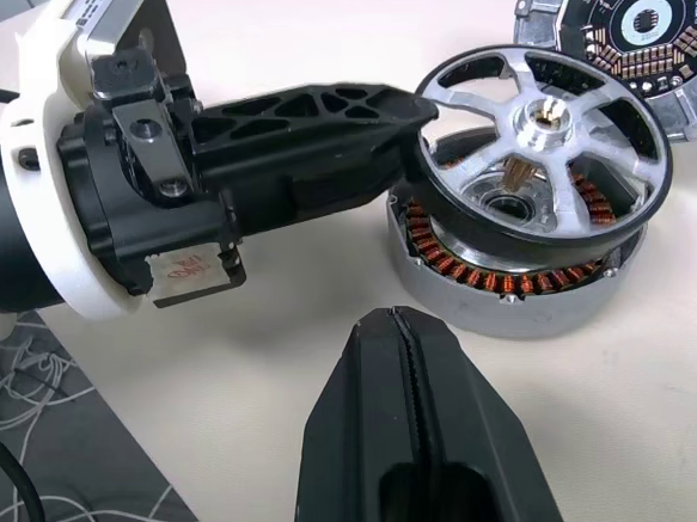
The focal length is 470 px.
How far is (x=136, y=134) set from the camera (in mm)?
95

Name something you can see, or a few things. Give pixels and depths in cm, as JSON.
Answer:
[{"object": "housing", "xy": [509, 295], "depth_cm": 15.4}, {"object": "rotor", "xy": [539, 146], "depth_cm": 13.3}]

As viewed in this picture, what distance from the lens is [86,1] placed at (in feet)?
0.457

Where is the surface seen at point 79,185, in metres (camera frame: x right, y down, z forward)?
(-0.065, -0.018, 0.111)

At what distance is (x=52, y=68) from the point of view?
0.413ft

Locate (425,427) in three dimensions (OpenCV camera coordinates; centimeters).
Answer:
(1.0, 2.2, 6.2)

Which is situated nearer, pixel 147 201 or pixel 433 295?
pixel 147 201

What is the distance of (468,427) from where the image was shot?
2.42 inches

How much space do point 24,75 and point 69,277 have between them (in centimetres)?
6.0

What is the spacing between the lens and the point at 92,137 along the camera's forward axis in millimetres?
113

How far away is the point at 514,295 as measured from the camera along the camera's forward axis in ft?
0.508

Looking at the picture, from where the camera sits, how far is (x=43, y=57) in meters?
0.127

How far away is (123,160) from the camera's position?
0.366 ft

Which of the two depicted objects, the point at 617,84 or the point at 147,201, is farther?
the point at 617,84

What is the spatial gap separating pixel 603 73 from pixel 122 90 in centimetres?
14.4

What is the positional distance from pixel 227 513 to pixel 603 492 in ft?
0.365

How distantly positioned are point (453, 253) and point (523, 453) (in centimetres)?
11.1
